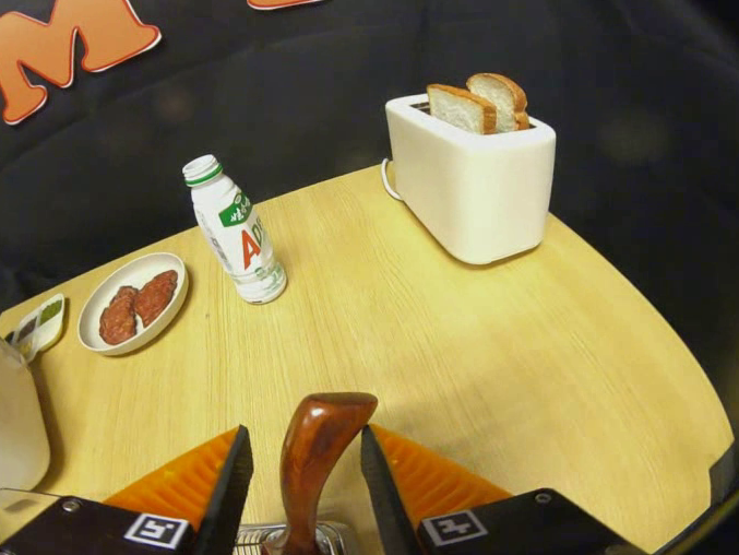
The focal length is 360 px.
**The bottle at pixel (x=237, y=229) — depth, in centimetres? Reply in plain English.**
Relative to the camera, the bottle at pixel (x=237, y=229) sits at a depth of 32.8 centimetres.

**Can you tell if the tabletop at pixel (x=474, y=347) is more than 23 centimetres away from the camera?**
Yes.

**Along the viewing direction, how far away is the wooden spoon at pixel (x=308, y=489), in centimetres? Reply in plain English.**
The distance between the lens and the wooden spoon at pixel (x=308, y=489) is 11.7 centimetres.

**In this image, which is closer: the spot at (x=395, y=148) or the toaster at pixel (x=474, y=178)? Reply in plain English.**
Between the toaster at pixel (x=474, y=178) and the spot at (x=395, y=148), the nearer to the camera turns out to be the toaster at pixel (x=474, y=178).

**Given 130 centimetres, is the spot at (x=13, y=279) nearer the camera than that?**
Yes.

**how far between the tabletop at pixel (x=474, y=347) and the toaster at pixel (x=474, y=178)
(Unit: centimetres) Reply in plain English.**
The Euclidean distance from the tabletop at pixel (x=474, y=347) to the toaster at pixel (x=474, y=178) measures 16.9 centimetres.

